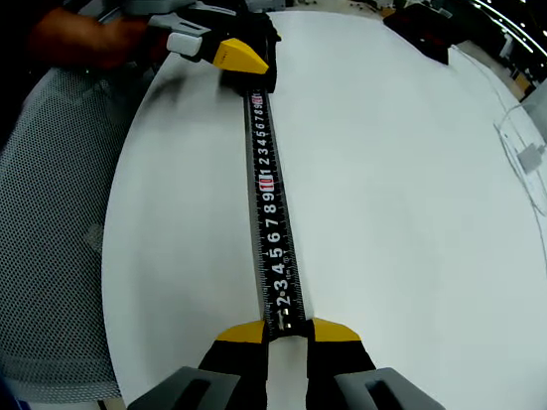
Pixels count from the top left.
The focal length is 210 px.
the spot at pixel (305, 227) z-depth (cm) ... 14.7
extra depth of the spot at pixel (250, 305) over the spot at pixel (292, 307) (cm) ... 2.3
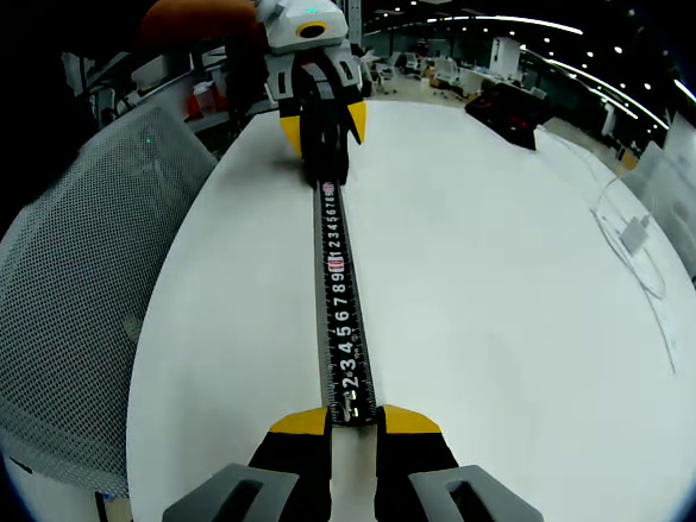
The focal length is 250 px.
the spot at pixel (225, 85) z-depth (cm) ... 90.0
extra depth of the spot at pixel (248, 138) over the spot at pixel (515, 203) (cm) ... 15.4
